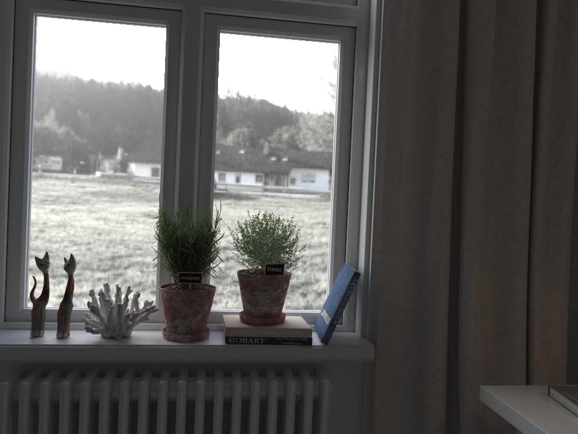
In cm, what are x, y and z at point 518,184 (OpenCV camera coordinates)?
(64, -9, 152)

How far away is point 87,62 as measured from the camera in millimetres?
1601

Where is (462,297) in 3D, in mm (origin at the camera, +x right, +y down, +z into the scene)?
(467, 215, 1480)

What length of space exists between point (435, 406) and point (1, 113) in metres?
1.43

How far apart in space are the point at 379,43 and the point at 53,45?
93 cm

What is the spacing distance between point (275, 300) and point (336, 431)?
442 millimetres

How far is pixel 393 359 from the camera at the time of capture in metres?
1.56

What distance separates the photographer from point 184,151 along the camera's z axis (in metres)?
1.60

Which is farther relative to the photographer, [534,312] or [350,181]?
[350,181]

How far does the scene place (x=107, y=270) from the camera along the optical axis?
1631 millimetres

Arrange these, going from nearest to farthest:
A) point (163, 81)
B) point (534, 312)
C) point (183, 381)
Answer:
point (183, 381), point (534, 312), point (163, 81)

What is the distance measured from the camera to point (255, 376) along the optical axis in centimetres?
149

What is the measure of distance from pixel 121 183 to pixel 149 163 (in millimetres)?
99

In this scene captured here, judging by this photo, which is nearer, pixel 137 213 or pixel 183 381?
pixel 183 381

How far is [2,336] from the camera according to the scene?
4.85 ft

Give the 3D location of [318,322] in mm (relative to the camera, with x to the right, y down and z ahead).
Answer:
(88, 314, 1647)

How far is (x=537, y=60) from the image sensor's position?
1587 mm

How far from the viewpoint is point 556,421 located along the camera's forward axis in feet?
3.78

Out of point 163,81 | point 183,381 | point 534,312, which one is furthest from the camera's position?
point 163,81

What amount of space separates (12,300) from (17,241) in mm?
168

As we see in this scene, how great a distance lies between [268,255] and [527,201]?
2.40 ft

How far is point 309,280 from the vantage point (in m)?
1.72

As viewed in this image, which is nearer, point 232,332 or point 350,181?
point 232,332
